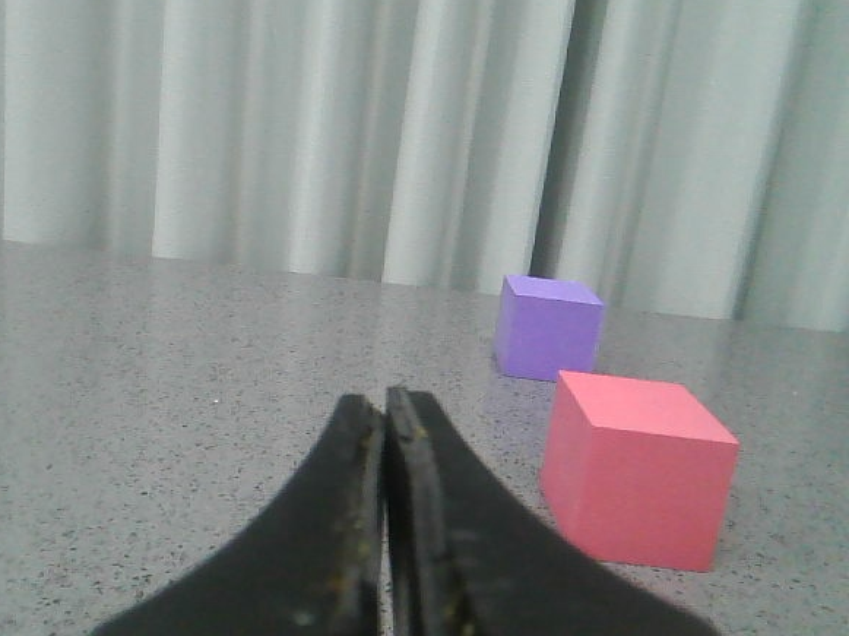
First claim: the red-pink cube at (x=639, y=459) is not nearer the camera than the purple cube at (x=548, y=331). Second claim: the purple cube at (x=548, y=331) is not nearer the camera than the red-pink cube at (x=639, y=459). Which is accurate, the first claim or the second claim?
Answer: The second claim.
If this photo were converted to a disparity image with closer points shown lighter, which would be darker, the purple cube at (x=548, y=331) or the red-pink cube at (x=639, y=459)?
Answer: The purple cube.
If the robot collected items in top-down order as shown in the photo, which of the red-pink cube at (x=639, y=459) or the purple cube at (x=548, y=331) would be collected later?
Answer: The red-pink cube.
